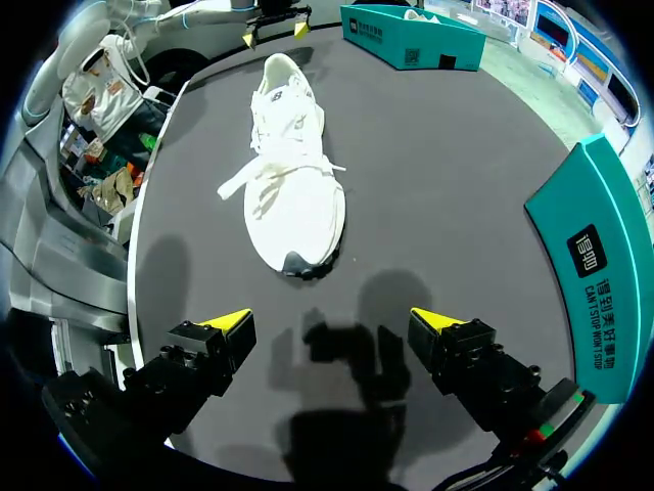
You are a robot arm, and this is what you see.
Roughly how far is the point at (x=389, y=346) from the point at (x=260, y=262) in the actual scene in mm? Just the number. 164
So how far away from us is the point at (x=260, y=262) in this picture in mm? Just the number. 234
Any idea how far the point at (x=506, y=215) is from the point at (x=155, y=197) in mm? Just the number. 581
